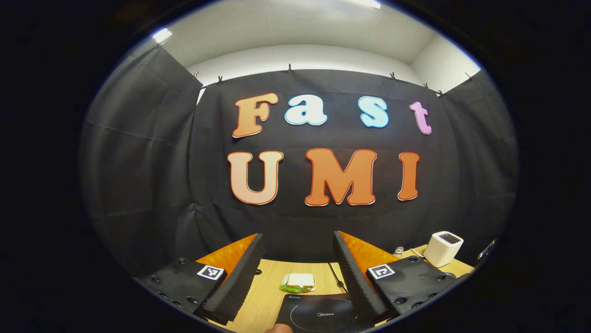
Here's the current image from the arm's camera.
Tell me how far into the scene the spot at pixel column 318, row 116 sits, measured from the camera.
798 millimeters
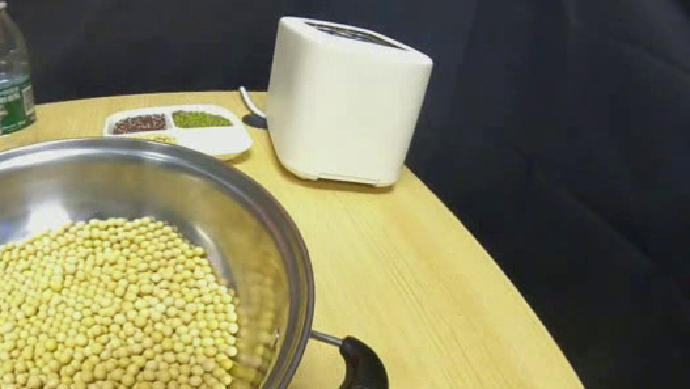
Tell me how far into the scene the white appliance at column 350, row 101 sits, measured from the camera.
392 millimeters
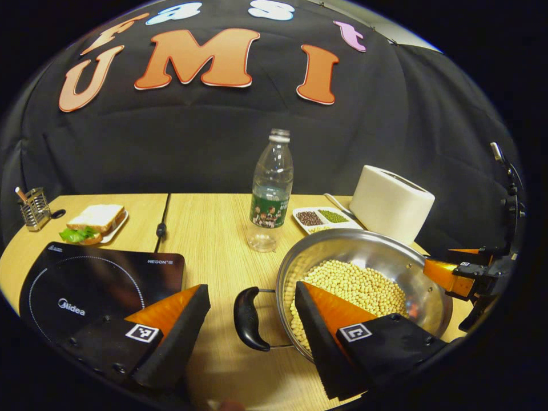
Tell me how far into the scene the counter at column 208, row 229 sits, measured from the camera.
361 millimeters
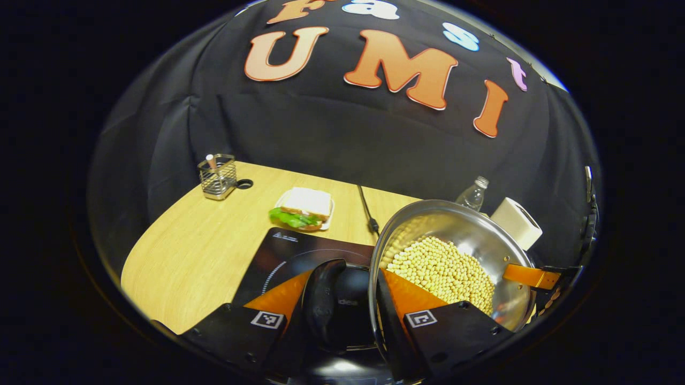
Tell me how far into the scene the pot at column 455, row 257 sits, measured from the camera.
198 millimeters
